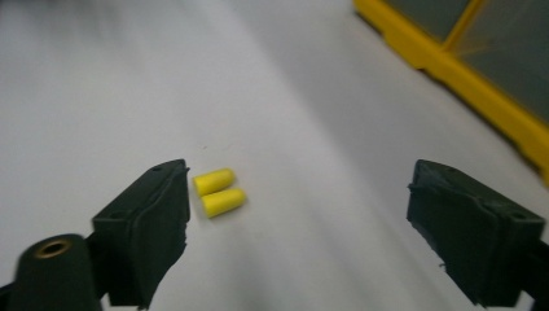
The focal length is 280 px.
### Could you tell me how far apart the surface at (108, 218) and the surface at (40, 77) really are?
21.9 cm

### how far away is the surface at (391, 130) from the camera in this shot
21.9 cm

### whats closer to the camera the surface at (108, 218) or the surface at (40, 77)
the surface at (108, 218)

